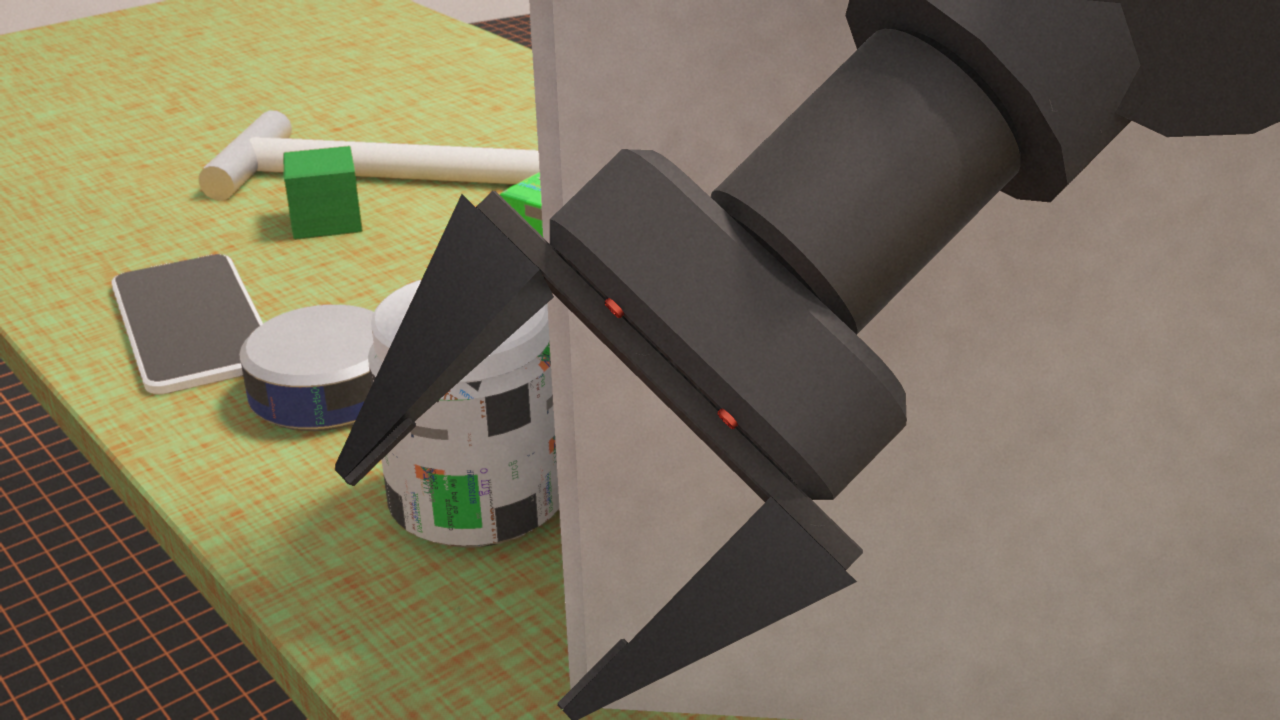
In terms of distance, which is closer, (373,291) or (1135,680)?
(1135,680)

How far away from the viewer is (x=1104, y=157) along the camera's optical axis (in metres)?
0.435

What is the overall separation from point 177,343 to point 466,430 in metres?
0.278

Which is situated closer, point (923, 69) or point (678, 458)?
point (923, 69)

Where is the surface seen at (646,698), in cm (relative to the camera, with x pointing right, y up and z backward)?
(0.3, -13.6, -56.9)

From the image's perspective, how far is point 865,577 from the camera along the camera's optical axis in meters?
0.527

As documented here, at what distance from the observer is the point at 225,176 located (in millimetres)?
1007

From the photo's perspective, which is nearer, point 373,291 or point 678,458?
point 678,458

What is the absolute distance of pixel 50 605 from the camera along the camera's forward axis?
5.564 ft

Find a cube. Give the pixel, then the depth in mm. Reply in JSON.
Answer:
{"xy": [322, 192], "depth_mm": 945}

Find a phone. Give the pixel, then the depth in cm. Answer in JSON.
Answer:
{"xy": [186, 321], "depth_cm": 84.5}

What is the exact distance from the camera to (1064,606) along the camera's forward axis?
0.524 meters

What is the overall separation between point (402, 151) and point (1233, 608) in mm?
686

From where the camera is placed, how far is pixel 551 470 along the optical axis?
66.4 cm

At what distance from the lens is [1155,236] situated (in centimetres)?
44.6

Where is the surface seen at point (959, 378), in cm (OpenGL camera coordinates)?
(10.8, -0.6, -47.9)

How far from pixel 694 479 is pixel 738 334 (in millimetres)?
221

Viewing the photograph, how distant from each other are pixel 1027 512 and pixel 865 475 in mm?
59

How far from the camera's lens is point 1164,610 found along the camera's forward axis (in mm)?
521
